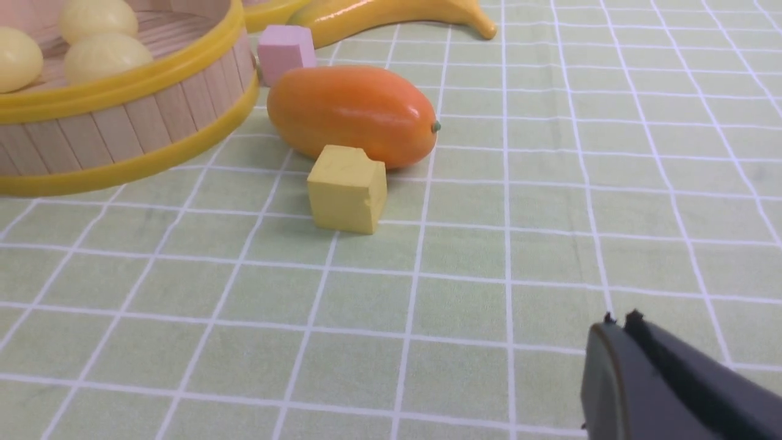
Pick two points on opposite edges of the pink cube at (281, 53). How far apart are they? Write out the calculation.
True span ≈ 4.3 cm
Endpoints: (259, 58), (313, 47)
Span in pixels = √((313 - 259)² + (58 - 47)²) = 55 px
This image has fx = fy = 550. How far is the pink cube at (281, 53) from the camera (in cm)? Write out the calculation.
Depth = focal length · true span / span in pixels = 550 · 4.3 / 55 = 43.0 cm
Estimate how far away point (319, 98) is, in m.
0.333
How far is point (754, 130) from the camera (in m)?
0.372
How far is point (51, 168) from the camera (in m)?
0.340
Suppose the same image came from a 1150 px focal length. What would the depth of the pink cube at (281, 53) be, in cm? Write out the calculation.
Depth = focal length · true span / span in pixels = 1150 · 4.3 / 55 = 89.9 cm
